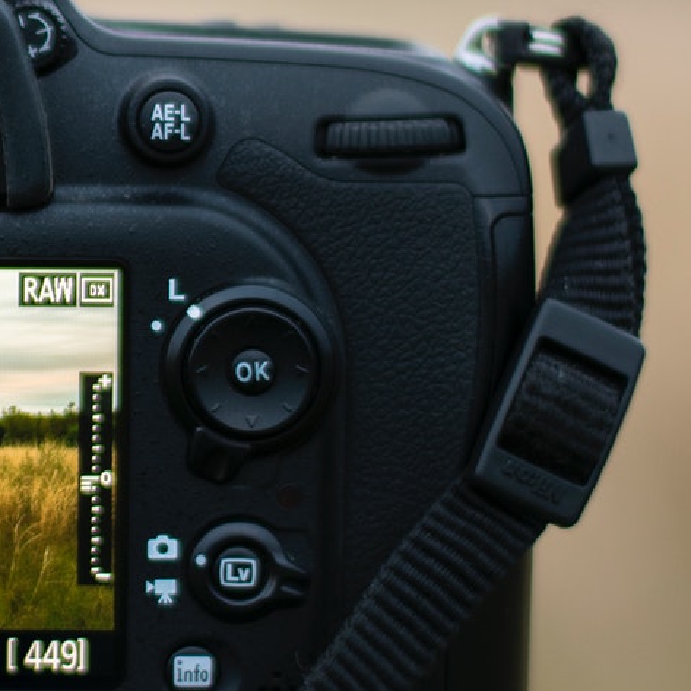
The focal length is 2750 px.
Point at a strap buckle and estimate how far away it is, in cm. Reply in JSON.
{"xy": [558, 414], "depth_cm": 33.4}
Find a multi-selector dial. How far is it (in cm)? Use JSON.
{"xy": [249, 364], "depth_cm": 33.5}
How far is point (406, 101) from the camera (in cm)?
34.2
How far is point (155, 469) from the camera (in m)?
0.337
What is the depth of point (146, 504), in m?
0.337
